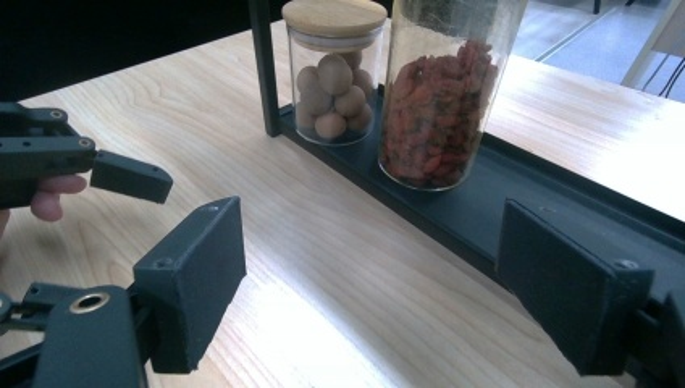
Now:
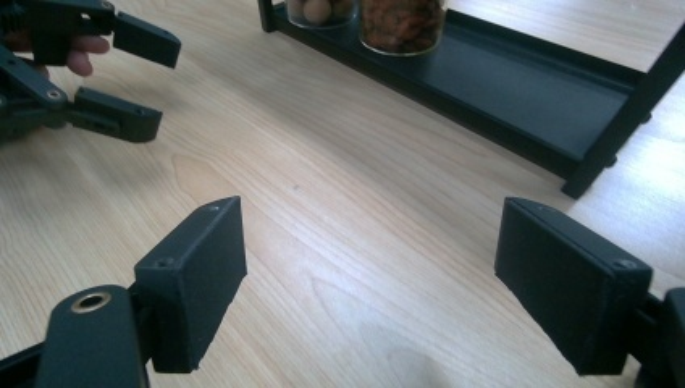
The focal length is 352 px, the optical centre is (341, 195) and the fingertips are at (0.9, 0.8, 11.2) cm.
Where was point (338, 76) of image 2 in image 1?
[355, 206]
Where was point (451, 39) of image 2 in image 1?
[482, 167]
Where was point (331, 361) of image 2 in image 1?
out of view
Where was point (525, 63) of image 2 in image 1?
[572, 206]
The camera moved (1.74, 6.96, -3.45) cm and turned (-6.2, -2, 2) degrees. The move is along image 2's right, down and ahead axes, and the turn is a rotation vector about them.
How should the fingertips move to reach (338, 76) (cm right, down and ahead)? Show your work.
In image 1: (355, 206)
Lens distortion: small
With the camera's turn undone = (355, 206) rotated by (6.2, 2, -2) degrees = (367, 167)
Disparity in y = 167 − 76 = 91 px
Pixels from centre = 167 − 195 = -28 px
Depth = (focal length × move down − pixels from centre × move ahead) ÷ disparity = (352 × 6.96 − (-28) × (-3.45)) ÷ 91 = (2449.92 − 96.6) ÷ 91 = 2353.32 ÷ 91 = 25.9 cm
Right of the camera = (x − centre x) × depth ÷ focal length = (338 − 341) × 25.9 ÷ 352 = -0.2 cm
Down from the camera = (y − centre y) × depth ÷ focal length = (76 − 195) × 25.9 ÷ 352 = -8.8 cm
From the fingertips = (right, down, depth) − fingertips = (-0.2, -8.8, 25.9) − (0.9, 0.8, 11.2) = (-1.1, -9.6, 14.7) cm
Would the fingertips close on that exact spot? no
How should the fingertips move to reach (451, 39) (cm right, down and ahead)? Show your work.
In image 1: (482, 167)
Lens distortion: small
With the camera's turn undone = (482, 167) rotated by (6.2, 2, -2) degrees = (497, 122)
Disparity in y = 122 − 39 = 83 px
Pixels from centre = 122 − 195 = -73 px
Depth = (focal length × move down − pixels from centre × move ahead) ÷ disparity = (352 × 6.96 − (-73) × (-3.45)) ÷ 83 = (2449.92 − 251.85) ÷ 83 = 2198.07 ÷ 83 = 26.5 cm
Right of the camera = (x − centre x) × depth ÷ focal length = (451 − 341) × 26.5 ÷ 352 = 8.3 cm
Down from the camera = (y − centre y) × depth ÷ focal length = (39 − 195) × 26.5 ÷ 352 = -11.7 cm
From the fingertips = (right, down, depth) − fingertips = (8.3, -11.7, 26.5) − (0.9, 0.8, 11.2) = (7.4, -12.5, 15.3) cm
Would the fingertips close on that exact spot? no
